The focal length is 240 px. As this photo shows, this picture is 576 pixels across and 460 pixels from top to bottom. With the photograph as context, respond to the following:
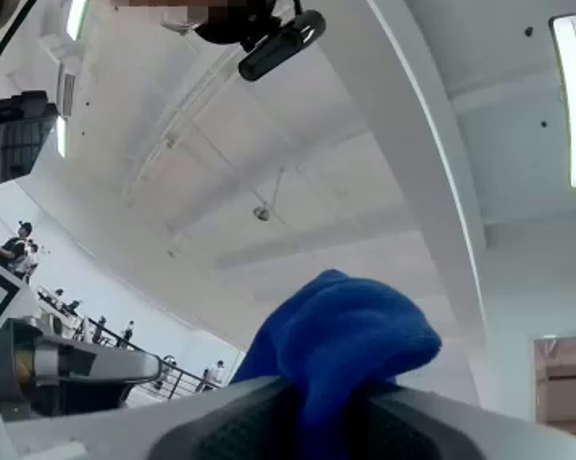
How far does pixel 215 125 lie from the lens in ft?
9.624

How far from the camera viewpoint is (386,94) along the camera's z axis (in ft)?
2.427

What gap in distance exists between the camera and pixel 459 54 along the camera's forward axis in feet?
4.998

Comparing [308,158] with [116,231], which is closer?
[308,158]

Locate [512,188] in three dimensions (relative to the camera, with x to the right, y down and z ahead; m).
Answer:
(2.442, -0.543, 2.037)

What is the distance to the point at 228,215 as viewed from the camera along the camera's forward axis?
4090 mm

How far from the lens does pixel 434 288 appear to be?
3497mm

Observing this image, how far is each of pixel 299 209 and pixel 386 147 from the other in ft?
8.473

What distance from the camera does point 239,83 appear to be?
2.441 m

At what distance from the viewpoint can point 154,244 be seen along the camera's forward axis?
5.565m

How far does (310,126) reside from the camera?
2.532 meters

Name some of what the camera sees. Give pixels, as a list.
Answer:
- cloth (329,365)

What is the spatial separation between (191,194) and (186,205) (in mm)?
393

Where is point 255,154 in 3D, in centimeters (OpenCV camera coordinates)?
(-41.3, -95.4, 305.0)

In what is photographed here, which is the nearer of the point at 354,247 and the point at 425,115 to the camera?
the point at 425,115

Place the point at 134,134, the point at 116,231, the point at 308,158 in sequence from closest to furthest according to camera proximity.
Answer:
the point at 308,158 < the point at 134,134 < the point at 116,231

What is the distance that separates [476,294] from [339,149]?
197.6 centimetres

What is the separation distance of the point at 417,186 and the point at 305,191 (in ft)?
7.493
